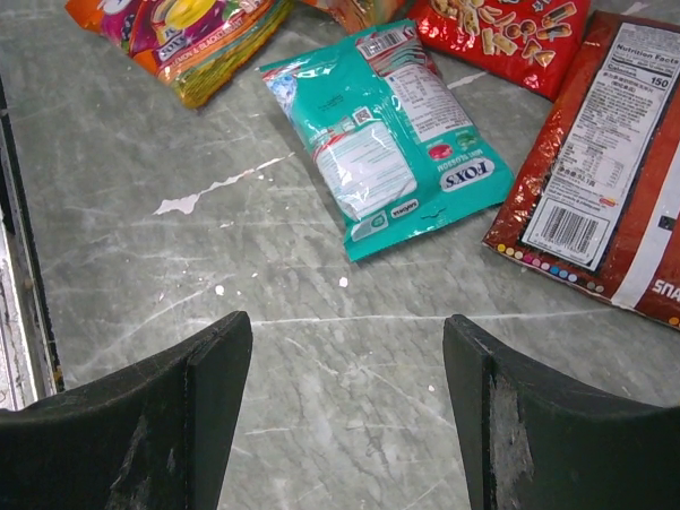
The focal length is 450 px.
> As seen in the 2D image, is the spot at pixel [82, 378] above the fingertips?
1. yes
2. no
2. no
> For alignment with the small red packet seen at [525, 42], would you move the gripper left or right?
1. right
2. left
1. right
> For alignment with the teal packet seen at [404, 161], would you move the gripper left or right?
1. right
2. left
1. right
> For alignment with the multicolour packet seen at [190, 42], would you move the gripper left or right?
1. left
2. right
1. left
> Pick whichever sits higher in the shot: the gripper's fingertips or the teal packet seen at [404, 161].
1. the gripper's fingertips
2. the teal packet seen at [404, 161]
2. the teal packet seen at [404, 161]
